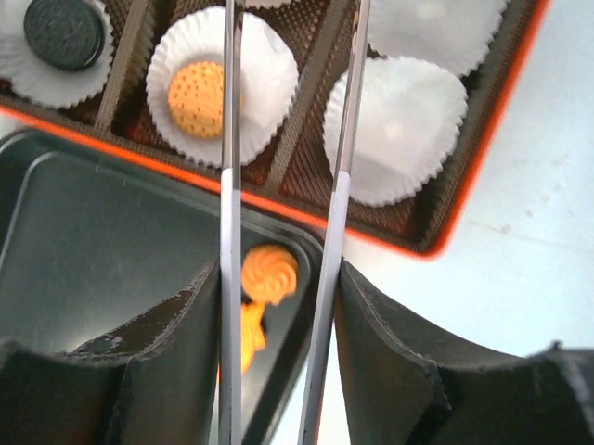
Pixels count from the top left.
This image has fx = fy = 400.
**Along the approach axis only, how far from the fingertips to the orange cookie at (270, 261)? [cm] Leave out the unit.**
7

